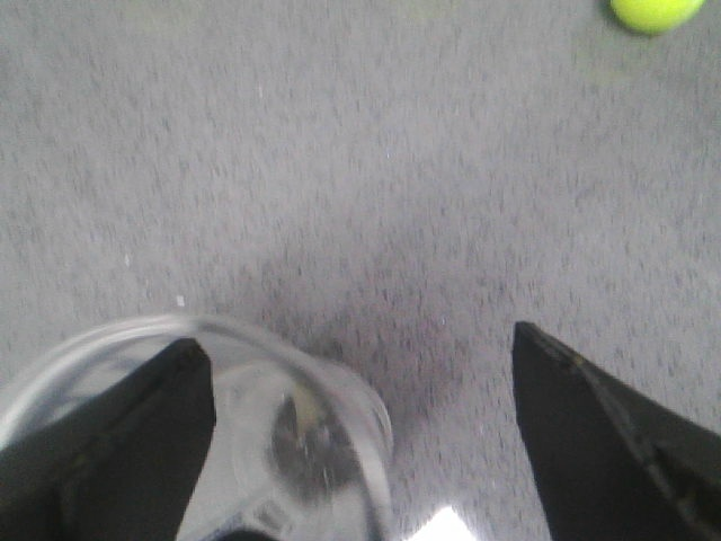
### how far away is the surface at (684, 357) from the camera in this shot
a: 23.0 cm
b: 16.0 cm
c: 33.0 cm
d: 11.1 cm
c

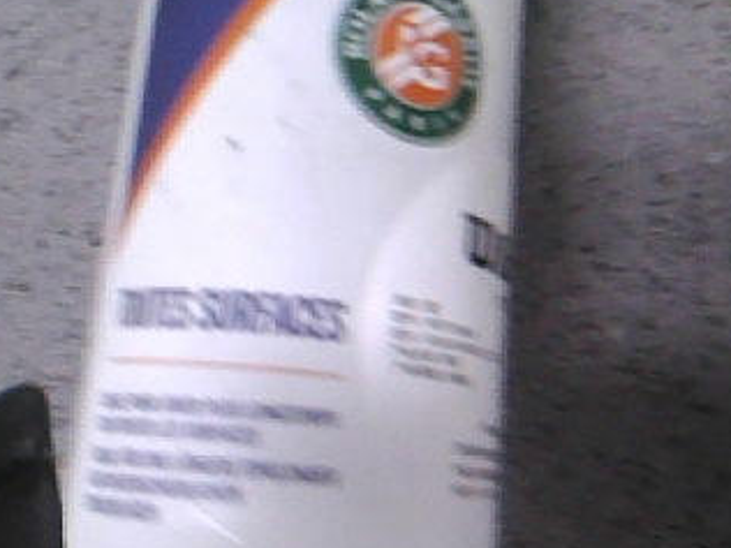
### how far away is the surface at (89, 3) from the camera in this shot
a: 12.4 cm
b: 27.2 cm
c: 5.6 cm
b

